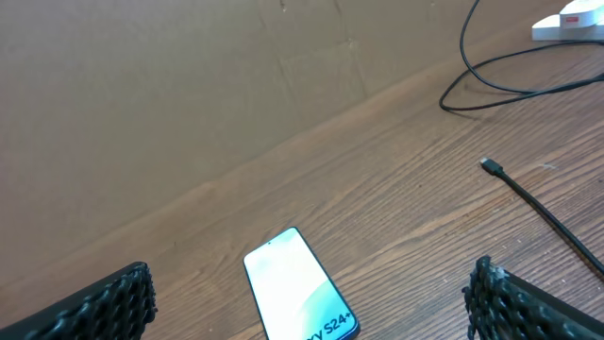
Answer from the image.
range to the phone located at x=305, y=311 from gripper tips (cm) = 19.7
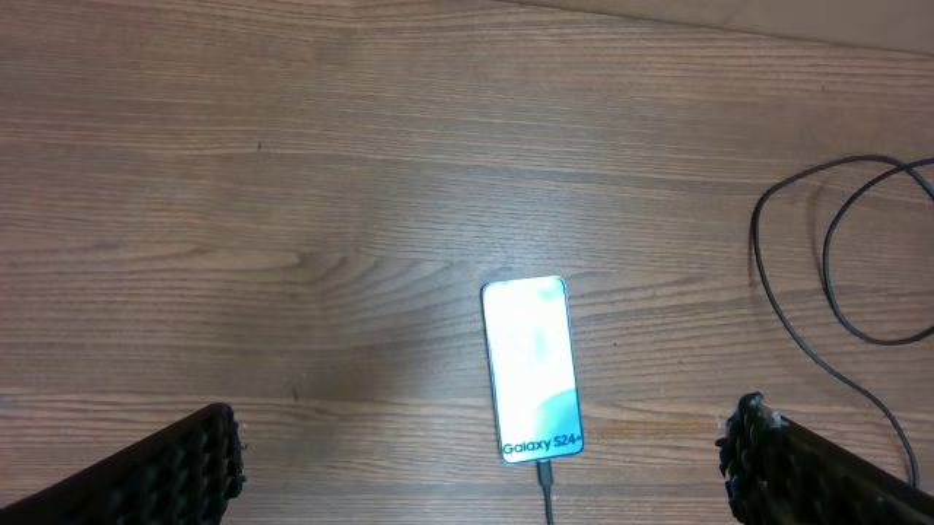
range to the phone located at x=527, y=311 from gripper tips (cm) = 33.0
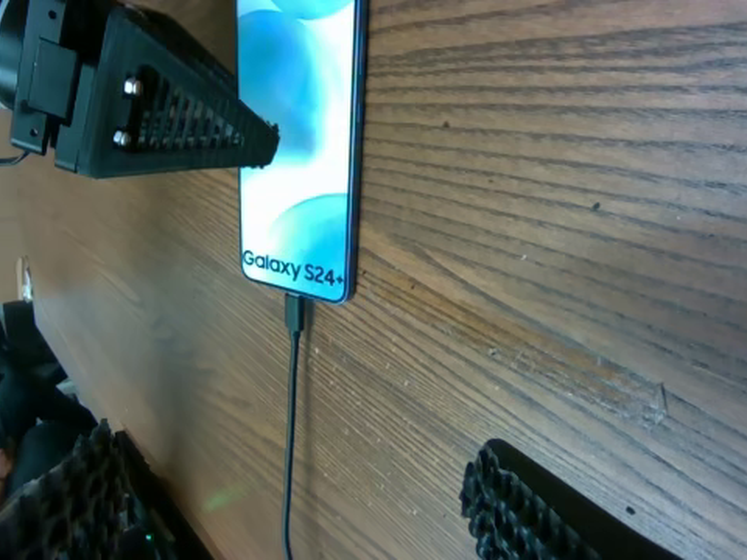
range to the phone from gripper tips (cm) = 20.9
